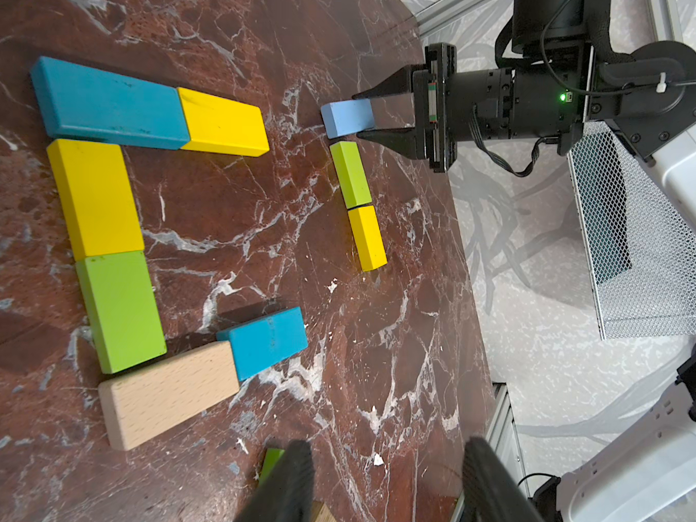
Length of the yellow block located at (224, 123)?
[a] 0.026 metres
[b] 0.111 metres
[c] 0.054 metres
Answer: c
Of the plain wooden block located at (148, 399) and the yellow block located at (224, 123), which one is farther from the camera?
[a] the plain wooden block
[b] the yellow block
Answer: b
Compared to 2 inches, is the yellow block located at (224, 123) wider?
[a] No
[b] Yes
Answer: a
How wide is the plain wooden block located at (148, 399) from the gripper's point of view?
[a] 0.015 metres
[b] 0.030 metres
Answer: b
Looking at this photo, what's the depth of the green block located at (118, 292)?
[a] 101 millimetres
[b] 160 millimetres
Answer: b
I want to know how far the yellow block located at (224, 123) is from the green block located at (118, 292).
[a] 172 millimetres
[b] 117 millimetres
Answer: b
